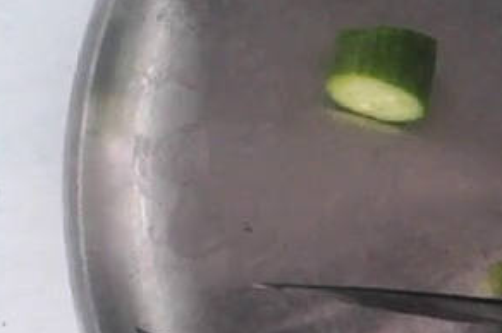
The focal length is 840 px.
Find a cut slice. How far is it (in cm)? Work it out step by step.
Location: (380, 72)
Opposite edges: (331, 63), (432, 83)
Span in the image = sqrt((432 - 331)**2 + (83 - 63)**2) = 103 px
True span ~ 2.1 cm
Depth = focal length * true span / span in the image = 840 * 2.1 / 103 = 17.1 cm
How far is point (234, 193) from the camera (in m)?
0.191
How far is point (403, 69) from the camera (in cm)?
16.8
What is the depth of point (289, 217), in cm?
19.1
